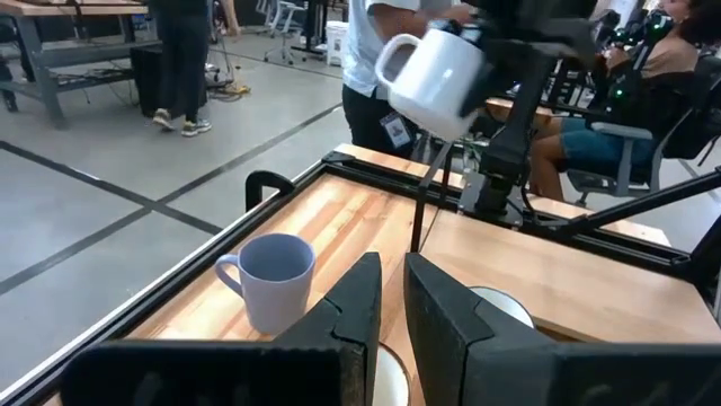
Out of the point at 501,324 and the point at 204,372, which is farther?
the point at 501,324

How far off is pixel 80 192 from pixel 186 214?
0.676 meters

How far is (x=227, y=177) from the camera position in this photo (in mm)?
2507

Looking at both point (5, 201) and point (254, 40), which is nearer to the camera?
point (5, 201)

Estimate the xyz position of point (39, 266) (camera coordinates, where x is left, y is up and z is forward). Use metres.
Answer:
(1.457, -0.272, 1.627)

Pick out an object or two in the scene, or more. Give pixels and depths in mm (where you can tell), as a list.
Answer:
- white mug [434,78]: 381 mm
- blue-grey mug [276,280]

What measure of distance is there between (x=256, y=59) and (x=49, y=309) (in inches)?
186.66

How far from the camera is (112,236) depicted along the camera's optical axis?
6.066 feet

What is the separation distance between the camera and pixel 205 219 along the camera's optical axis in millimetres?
2077

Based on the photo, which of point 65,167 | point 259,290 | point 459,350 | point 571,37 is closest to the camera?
point 459,350

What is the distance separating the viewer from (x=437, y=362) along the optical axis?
7.5cm

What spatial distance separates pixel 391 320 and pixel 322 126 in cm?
328.1

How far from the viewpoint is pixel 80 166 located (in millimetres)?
2380

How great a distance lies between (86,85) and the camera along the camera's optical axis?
118.46 inches

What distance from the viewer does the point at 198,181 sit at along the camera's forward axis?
2429 mm

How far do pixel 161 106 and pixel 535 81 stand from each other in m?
3.191

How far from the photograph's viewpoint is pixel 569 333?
1.498ft

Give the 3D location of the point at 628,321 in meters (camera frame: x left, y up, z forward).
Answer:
(-0.349, -0.152, 0.475)
